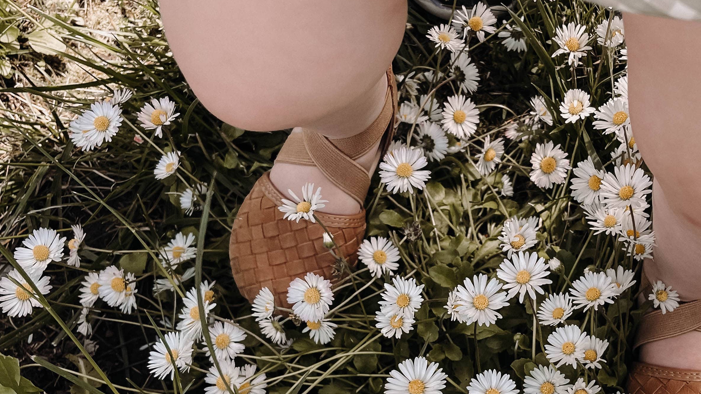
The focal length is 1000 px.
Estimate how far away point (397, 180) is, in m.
0.427
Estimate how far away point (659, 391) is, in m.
0.382
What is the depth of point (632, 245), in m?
0.388
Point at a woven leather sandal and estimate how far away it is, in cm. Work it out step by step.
Pixel: (305, 239)
Endpoints: (243, 292), (394, 74)
Size in pixels = sqrt((394 - 243)**2 + (292 - 74)**2) = 265 px
Actual size ~ 11.1 cm
Distance = focal length * actual size / size in pixels = 1000 * 11.1 / 265 = 41.9 cm
